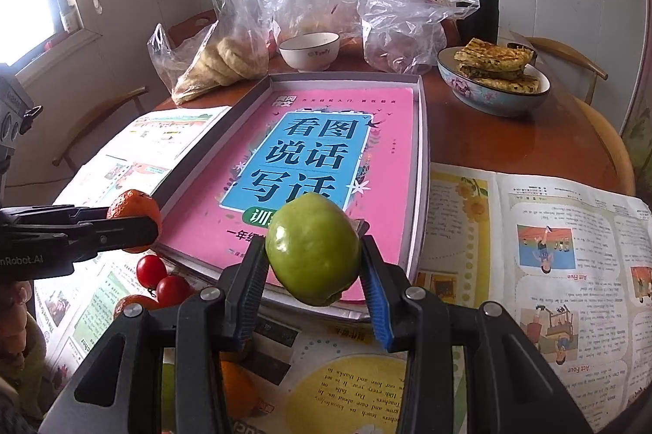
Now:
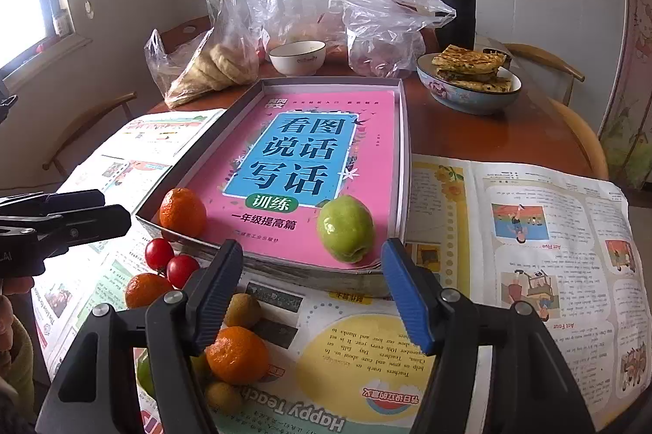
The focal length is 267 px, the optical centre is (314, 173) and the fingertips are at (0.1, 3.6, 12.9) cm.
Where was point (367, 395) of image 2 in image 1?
out of view
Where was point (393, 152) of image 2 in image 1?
[409, 161]
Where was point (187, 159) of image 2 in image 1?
[186, 164]
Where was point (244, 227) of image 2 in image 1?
[238, 246]
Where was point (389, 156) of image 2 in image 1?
[405, 166]
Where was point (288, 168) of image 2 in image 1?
[292, 178]
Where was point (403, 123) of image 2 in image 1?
[422, 126]
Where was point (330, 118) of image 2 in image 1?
[341, 119]
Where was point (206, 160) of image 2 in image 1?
[205, 166]
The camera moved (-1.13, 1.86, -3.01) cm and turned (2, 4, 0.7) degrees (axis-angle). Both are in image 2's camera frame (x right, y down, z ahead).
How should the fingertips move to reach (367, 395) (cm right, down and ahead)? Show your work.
Match in image 1: out of view, so can't triangulate
Depth ≈ 11.7 cm
Right of the camera ≈ 3.2 cm
Down from the camera ≈ 13.4 cm
Offset = (right, down, depth) − fingertips = (3.2, 13.4, 11.7) − (0.1, 3.6, 12.9) = (3.1, 9.8, -1.2) cm
Would closing now pinch that exact spot? no
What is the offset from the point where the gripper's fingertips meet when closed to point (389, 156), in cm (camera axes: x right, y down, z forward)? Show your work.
Match in image 1: (405, 166)
Lens distortion: small
With the camera's turn undone = (405, 166) rotated by (-2, -4, -0.7) degrees = (385, 174)
Disparity in y = 174 − 156 = 18 px
Pixels from centre = 174 − 173 = 1 px
Depth = (focal length × move down − pixels from centre × move ahead) ÷ disparity = (267 × 1.86 − 1 × (-3.01)) ÷ 18 = (496.62 − (-3.01)) ÷ 18 = 499.63 ÷ 18 = 27.8 cm
Right of the camera ≈ 8.1 cm
Down from the camera ≈ -1.8 cm
Offset = (right, down, depth) − fingertips = (8.1, -1.8, 27.8) − (0.1, 3.6, 12.9) = (8.0, -5.4, 14.9) cm
Would closing now pinch that exact spot? no
